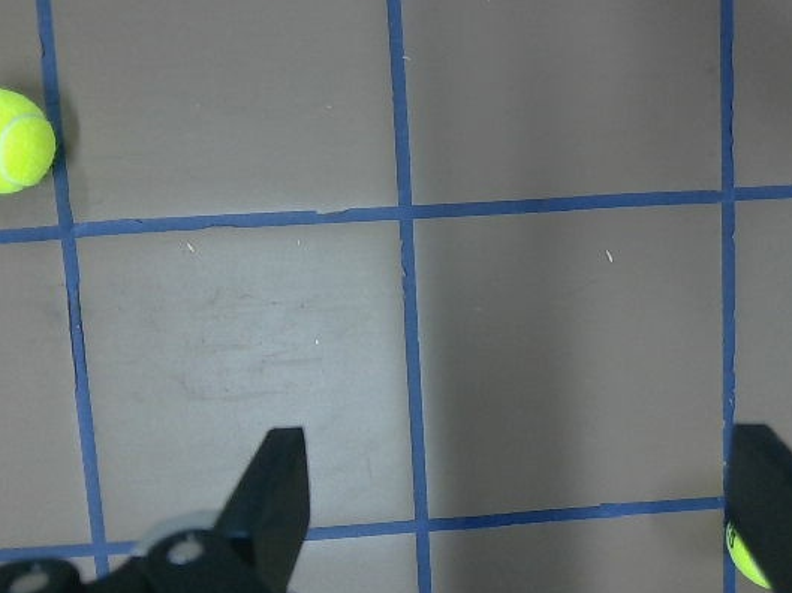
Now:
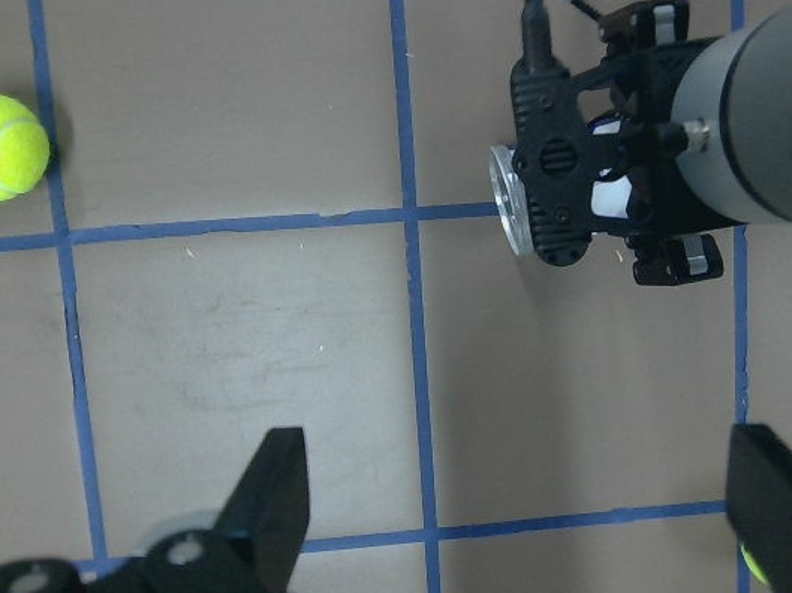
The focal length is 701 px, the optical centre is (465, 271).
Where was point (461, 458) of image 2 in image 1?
[452, 452]
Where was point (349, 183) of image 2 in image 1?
[346, 181]
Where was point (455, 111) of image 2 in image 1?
[451, 112]
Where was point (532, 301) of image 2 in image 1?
[523, 299]
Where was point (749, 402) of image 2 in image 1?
[736, 401]
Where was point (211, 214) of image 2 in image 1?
[212, 210]
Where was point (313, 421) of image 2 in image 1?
[309, 412]
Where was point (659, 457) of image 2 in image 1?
[647, 454]
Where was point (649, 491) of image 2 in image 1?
[636, 488]
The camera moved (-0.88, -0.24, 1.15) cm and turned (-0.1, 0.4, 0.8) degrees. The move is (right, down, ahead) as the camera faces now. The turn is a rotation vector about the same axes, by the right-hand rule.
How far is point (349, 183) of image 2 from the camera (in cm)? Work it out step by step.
Same point in image 1: (346, 181)
Lens distortion: small
With the camera's turn undone = (346, 181) rotated by (0.1, -0.4, -0.8) degrees = (340, 181)
Shift in x = 340 - 349 = -9 px, too small to triangulate
Depth: about 48.7 cm
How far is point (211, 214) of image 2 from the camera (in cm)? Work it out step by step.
Same point in image 1: (212, 210)
Lens distortion: small
With the camera's turn undone = (212, 210) rotated by (0.1, -0.4, -0.8) degrees = (206, 212)
Shift in x = 206 - 211 = -5 px, too small to triangulate
Depth: about 48.3 cm
